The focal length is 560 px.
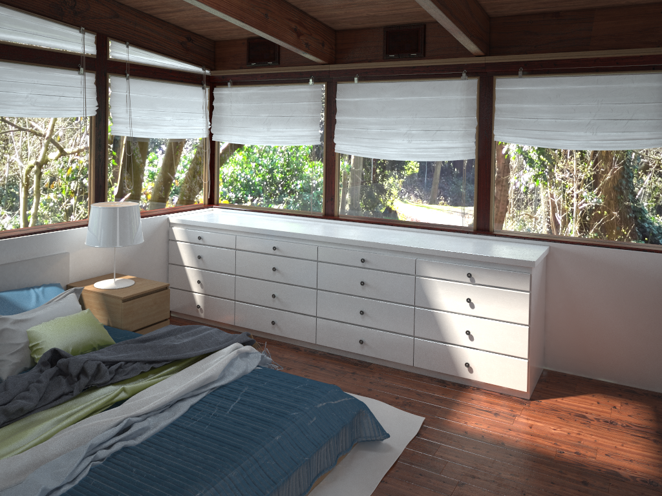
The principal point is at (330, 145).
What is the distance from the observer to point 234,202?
554 centimetres

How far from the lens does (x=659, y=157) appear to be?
3765mm

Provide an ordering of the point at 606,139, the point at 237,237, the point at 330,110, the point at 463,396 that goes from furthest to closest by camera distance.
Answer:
the point at 330,110
the point at 237,237
the point at 606,139
the point at 463,396

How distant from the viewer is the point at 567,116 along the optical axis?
3.96 meters

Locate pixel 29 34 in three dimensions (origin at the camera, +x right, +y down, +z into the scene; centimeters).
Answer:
(-211, -78, 395)

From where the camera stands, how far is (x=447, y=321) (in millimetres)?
3750

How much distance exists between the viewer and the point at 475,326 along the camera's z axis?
3657 mm

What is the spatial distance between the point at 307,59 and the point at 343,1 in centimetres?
102

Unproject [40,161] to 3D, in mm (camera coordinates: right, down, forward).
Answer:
(-2101, 116, 4079)

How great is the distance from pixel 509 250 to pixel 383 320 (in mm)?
997

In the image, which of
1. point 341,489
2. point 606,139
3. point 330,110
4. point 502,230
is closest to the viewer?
point 341,489

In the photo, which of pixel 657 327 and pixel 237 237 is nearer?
pixel 657 327

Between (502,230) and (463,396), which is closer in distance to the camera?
(463,396)

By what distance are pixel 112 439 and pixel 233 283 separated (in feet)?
7.59

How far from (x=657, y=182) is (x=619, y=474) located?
6.13 feet

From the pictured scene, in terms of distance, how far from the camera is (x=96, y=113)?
4426mm

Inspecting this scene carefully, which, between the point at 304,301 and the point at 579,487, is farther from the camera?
the point at 304,301

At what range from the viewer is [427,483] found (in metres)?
2.66

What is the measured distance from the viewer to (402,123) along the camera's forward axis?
4.58 m

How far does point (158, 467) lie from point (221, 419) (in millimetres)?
426

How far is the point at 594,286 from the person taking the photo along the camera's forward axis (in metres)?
3.85

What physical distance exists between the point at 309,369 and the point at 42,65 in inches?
113

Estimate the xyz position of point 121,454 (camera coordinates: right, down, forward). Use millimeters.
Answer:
(-861, 1270, 2315)
